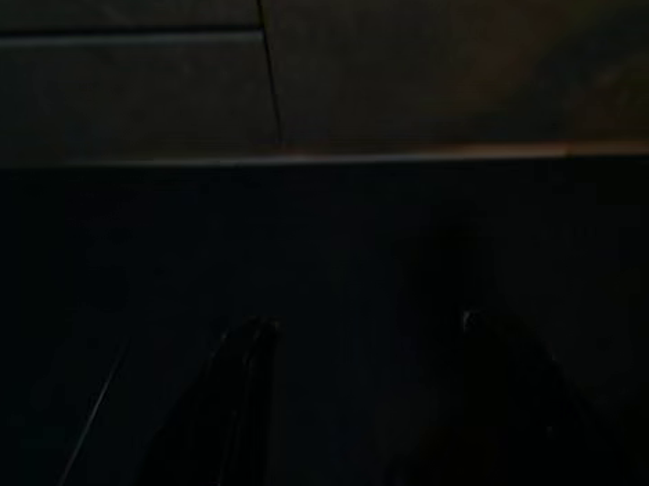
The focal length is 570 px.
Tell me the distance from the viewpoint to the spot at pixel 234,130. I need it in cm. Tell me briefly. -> Relative to the camera, the spot at pixel 234,130 sits at a depth of 58.5 cm.
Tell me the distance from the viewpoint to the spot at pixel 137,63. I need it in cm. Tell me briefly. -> Relative to the camera, the spot at pixel 137,63 sits at a depth of 44.0 cm.
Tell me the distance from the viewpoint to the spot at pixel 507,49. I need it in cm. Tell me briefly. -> Relative to the camera, the spot at pixel 507,49 sits at a depth of 43.4 cm.
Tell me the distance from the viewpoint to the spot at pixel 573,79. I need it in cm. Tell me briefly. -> Relative to the camera, the spot at pixel 573,79 sits at a depth of 48.7 cm.
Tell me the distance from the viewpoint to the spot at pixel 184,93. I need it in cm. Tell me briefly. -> Relative to the camera, the spot at pixel 184,93 sits at a depth of 49.6 cm.
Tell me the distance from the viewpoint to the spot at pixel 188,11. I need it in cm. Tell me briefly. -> Relative to the camera, the spot at pixel 188,11 sits at a depth of 37.6 cm.
